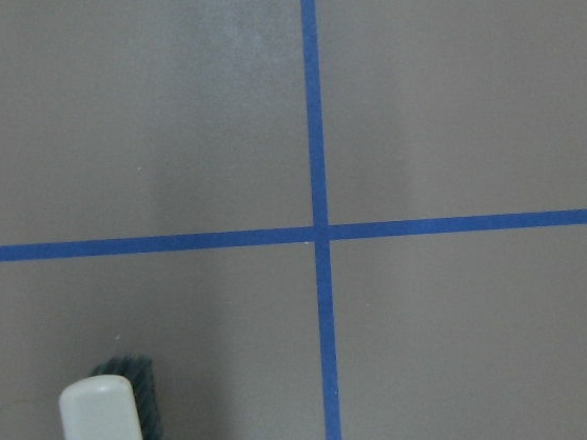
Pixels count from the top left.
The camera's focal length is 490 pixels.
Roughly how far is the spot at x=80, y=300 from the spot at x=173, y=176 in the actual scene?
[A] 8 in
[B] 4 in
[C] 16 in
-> [B]
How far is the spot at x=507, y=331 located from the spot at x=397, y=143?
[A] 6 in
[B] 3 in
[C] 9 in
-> [A]
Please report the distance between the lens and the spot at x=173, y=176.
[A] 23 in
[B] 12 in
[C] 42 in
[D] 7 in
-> [B]
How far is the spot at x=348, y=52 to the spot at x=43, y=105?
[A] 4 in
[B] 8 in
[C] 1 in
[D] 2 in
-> [B]
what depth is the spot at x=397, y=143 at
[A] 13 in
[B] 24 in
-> [A]
